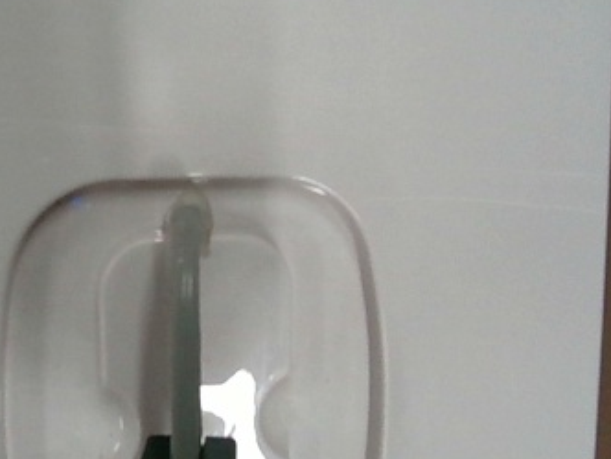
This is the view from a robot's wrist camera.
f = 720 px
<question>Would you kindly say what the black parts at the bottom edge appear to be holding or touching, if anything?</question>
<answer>A slim grey-green rod-like object</answer>
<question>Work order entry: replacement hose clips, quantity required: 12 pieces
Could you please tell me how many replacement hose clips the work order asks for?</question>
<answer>12 pieces</answer>
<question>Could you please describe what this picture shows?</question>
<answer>A slim grey-green rod extends up from black parts at the bottom edge, over a shiny, pale, rounded-square object on a whitish surface.</answer>
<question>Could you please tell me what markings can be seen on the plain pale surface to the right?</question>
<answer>Faint, thin scratch-like lines</answer>
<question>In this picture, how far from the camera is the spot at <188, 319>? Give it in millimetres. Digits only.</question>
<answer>163</answer>
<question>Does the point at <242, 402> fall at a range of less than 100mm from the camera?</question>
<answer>no</answer>
